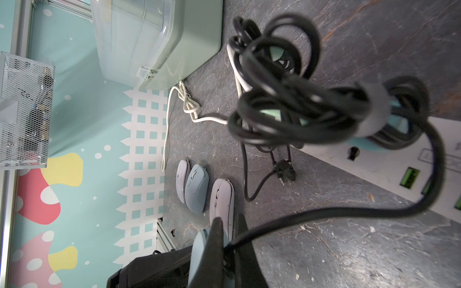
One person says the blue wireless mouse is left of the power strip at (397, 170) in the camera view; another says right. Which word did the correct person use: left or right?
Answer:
left
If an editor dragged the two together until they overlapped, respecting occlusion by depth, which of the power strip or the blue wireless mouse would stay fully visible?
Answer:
the power strip
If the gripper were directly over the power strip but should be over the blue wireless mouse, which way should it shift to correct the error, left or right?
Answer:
left
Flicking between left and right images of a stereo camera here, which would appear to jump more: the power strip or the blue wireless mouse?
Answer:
the power strip
